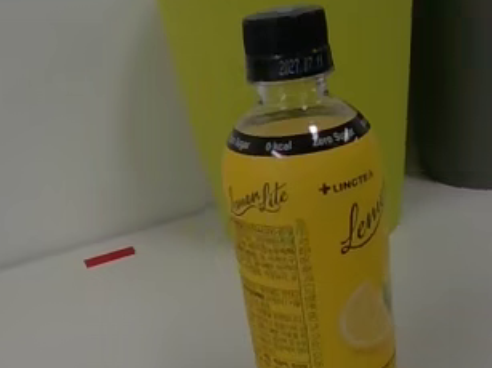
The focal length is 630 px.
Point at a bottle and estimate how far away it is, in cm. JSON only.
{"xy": [305, 189], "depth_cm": 22.0}
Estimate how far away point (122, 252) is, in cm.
57.3
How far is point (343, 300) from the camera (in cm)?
24.4
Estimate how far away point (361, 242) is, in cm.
23.6
